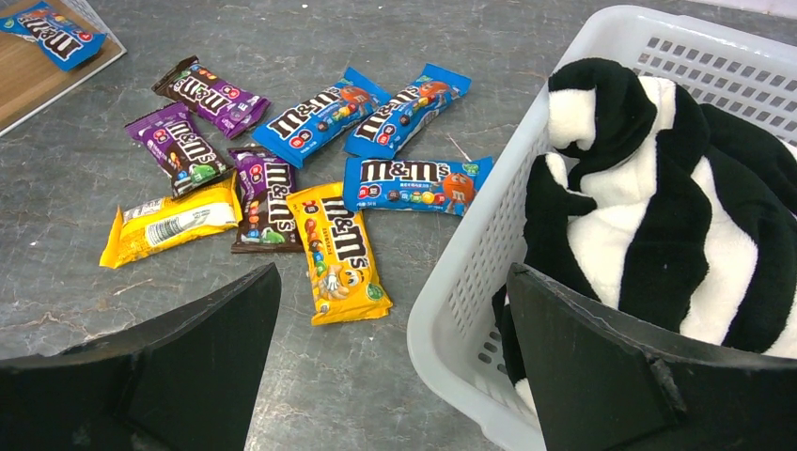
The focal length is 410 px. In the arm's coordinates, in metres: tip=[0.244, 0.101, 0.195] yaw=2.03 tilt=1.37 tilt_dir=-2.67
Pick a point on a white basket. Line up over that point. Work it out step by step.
White basket: pixel (471, 244)
Where the gripper would land: (406, 360)
Gap right in the image ≈ 0.041 m
Gap up in the image ≈ 0.050 m
Image right, in the arm's axes = (cos(yaw), sin(yaw)) = (cos(2.03), sin(2.03)) = (-0.443, 0.896)
Image up, in the arm's axes = (-sin(yaw), cos(yaw)) = (-0.896, -0.443)
Move = gap right × image right + gap up × image up = 0.041 × (-0.443, 0.896) + 0.050 × (-0.896, -0.443) = (-0.063, 0.015) m
Target = tip + move = (0.244, 0.101) + (-0.063, 0.015) = (0.181, 0.116) m
Distance to move = √((-0.063)² + 0.015²) = 0.065 m
Already lined up (within 0.02 m)? 0.065 ≥ 0.02, so no
